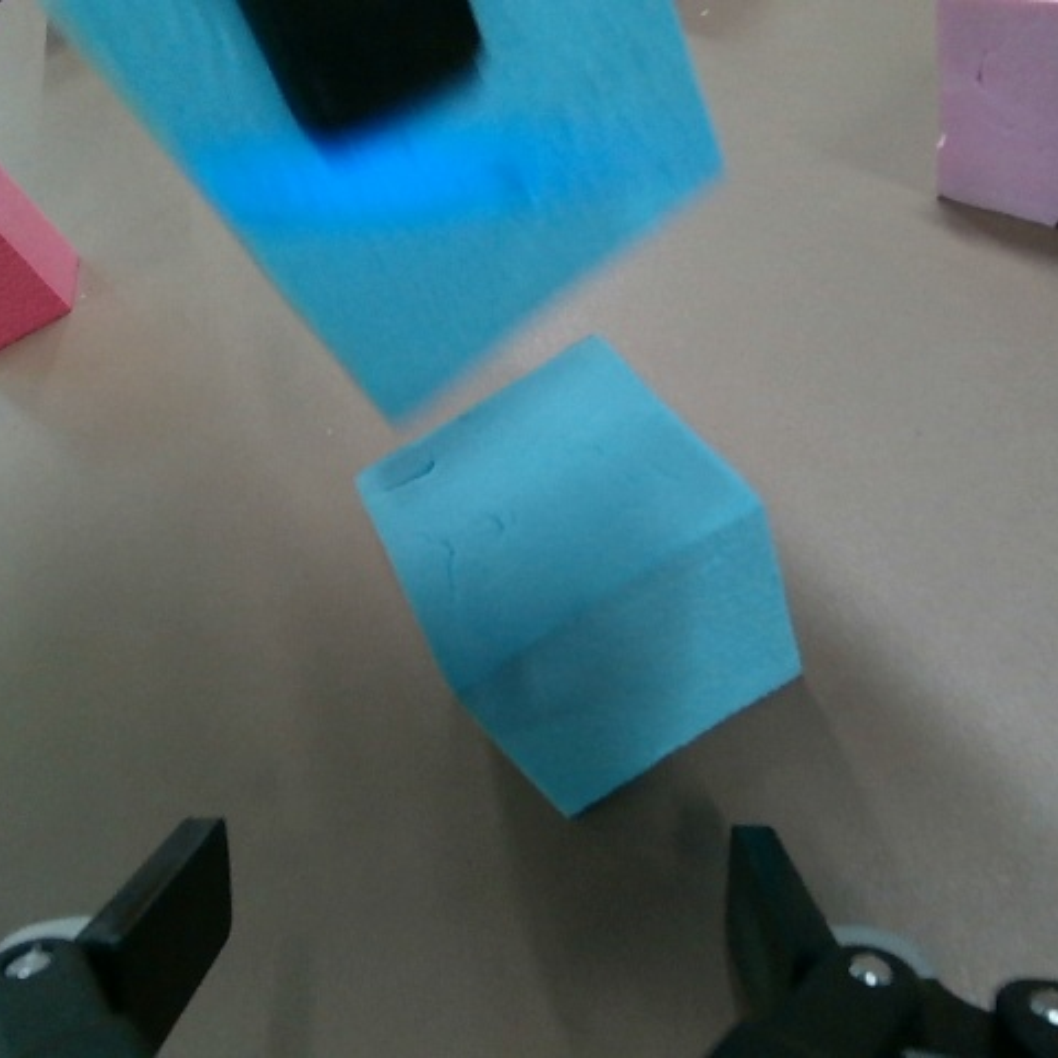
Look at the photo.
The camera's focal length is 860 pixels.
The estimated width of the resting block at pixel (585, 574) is 5.9 centimeters.
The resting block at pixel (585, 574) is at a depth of 14.0 centimeters.
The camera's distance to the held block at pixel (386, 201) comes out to 11.4 centimeters.
